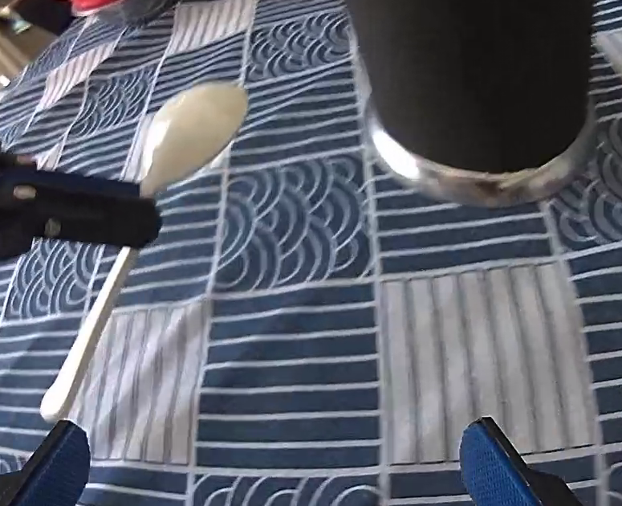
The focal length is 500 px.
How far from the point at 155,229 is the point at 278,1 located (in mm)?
275

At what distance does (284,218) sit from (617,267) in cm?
14.6

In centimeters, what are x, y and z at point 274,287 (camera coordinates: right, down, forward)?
(-1.6, 1.4, 20.8)

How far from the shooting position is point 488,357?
0.538 ft

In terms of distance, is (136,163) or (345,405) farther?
(136,163)

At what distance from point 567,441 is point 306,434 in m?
0.092

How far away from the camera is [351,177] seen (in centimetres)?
22.9

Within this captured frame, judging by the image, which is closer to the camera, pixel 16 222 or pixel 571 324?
pixel 16 222

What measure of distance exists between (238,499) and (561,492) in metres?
0.118

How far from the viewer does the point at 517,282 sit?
0.577ft

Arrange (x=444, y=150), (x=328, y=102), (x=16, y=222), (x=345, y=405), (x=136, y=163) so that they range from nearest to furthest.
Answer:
(x=16, y=222), (x=345, y=405), (x=444, y=150), (x=328, y=102), (x=136, y=163)

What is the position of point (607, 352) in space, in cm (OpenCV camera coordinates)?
(10.6, 3.3, 15.0)

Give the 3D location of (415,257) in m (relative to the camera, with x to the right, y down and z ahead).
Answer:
(0.042, 0.001, 0.195)

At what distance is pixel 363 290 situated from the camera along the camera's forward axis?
0.636 feet

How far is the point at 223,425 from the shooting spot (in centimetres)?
17.8

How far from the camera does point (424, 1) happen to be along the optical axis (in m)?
0.140

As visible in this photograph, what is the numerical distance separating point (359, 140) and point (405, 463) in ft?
0.503

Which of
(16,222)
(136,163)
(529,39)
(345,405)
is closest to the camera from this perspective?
(16,222)

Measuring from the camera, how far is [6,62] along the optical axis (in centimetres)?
90.4

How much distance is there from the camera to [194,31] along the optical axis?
0.369 meters

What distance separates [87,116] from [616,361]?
14.76 inches

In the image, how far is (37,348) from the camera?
0.754 ft

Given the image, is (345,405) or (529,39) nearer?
(529,39)
